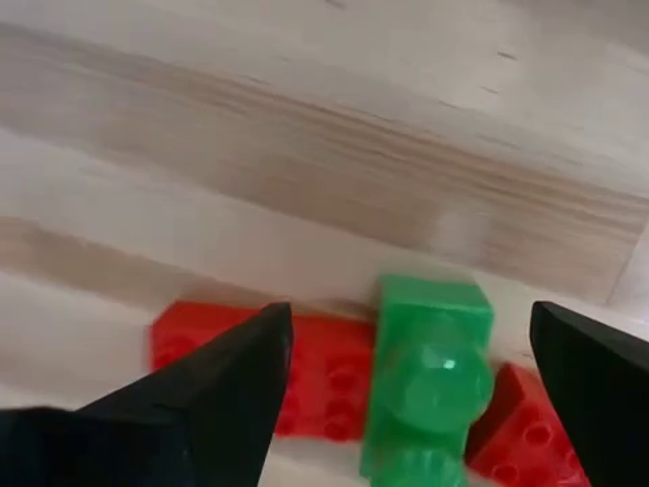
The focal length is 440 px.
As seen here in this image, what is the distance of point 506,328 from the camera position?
142mm

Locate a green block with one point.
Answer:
[431,368]

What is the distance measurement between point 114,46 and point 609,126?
14.3cm

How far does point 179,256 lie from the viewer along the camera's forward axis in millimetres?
146

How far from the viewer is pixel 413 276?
140 millimetres

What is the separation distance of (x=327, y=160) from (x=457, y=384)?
0.073 metres

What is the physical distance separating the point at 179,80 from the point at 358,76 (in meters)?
0.051

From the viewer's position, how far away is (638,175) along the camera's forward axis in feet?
0.406

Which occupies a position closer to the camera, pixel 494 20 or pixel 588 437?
pixel 588 437

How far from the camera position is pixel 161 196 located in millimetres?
141

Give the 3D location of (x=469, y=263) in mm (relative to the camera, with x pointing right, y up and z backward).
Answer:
(47, -6, -137)

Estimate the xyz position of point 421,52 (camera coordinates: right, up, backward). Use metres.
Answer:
(0.027, 0.054, -0.121)

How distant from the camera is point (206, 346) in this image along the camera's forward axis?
83mm

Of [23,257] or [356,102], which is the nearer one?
[356,102]

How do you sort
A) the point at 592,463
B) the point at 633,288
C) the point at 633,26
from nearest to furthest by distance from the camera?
the point at 592,463 < the point at 633,26 < the point at 633,288

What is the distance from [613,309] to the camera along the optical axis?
13.6cm

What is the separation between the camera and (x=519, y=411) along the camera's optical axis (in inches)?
5.14

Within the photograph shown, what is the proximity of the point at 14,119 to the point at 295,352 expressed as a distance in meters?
0.106
